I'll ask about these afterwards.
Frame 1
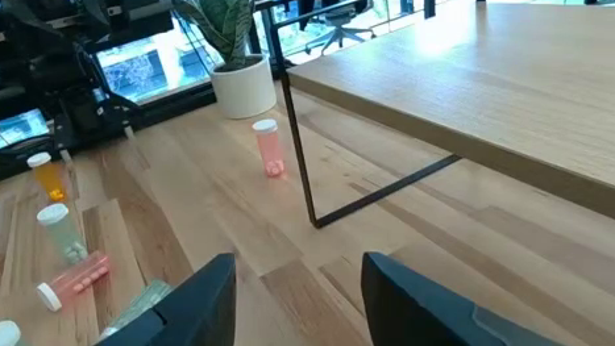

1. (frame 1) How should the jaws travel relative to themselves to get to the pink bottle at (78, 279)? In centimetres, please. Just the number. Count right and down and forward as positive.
-18, 15, 24
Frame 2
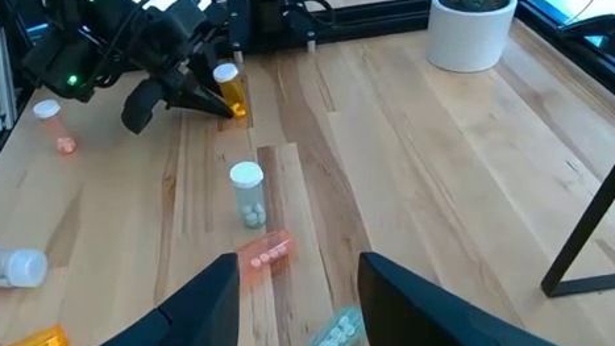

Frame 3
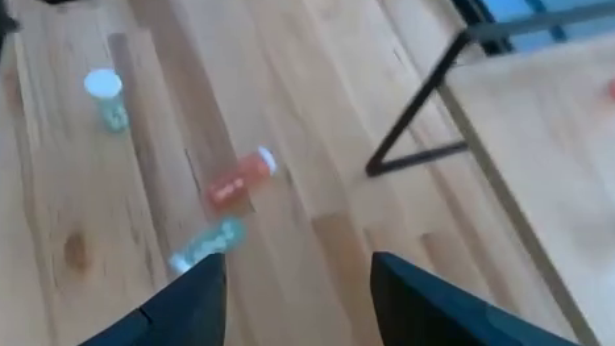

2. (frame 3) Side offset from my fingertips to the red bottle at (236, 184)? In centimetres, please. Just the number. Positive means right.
-4
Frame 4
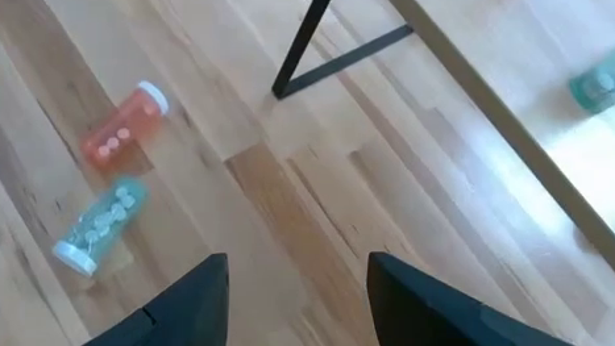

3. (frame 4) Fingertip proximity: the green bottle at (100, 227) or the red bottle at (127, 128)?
green bottle
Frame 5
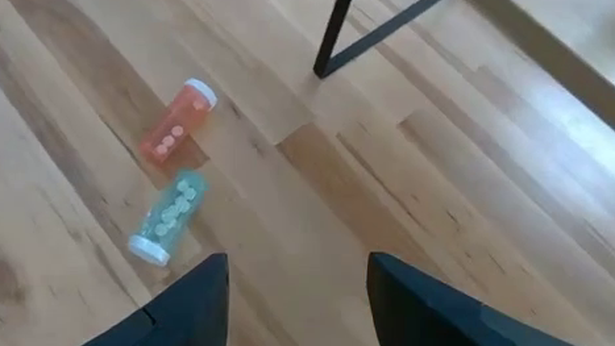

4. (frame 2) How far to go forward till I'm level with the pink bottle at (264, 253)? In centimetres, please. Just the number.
23
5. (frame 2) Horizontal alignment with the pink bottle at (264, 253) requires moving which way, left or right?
left
